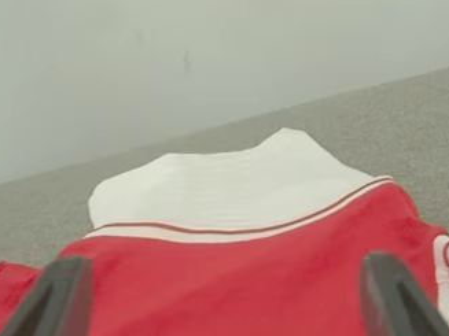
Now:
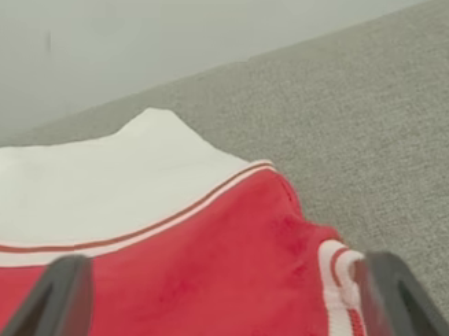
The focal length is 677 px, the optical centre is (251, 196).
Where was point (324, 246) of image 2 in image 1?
[438, 238]
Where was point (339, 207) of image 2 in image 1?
[445, 216]
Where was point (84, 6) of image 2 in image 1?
[220, 34]
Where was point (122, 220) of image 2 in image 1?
[273, 213]
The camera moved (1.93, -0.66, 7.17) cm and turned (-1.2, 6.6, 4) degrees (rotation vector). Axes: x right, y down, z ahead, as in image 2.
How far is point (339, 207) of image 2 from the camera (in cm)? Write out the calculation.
Same point in image 1: (445, 216)
Lens distortion: small
Without the rotation = (445, 216) rotated by (1.2, -6.6, -4) degrees = (363, 191)
Disparity in x = 363 - 339 = 24 px
Pixels from centre = 363 - 251 = 112 px
Depth = (focal length * move right - pixels from centre * move ahead) / disparity = (677 * 1.93 - 112 * 7.17) / 24 = (1306.61 - 803.04) / 24 = 503.57 / 24 = 21.0 cm
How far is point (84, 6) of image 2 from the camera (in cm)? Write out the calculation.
Same point in image 1: (220, 34)
Lens distortion: small
Without the rotation = (220, 34) rotated by (1.2, -6.6, -4) degrees = (129, 22)
Disparity in x = 129 - 84 = 45 px
Pixels from centre = 129 - 251 = -122 px
Depth = (focal length * move right - pixels from centre * move ahead) / disparity = (677 * 1.93 - (-122) * 7.17) / 45 = (1306.61 - (-874.74)) / 45 = 2181.35 / 45 = 48.5 cm
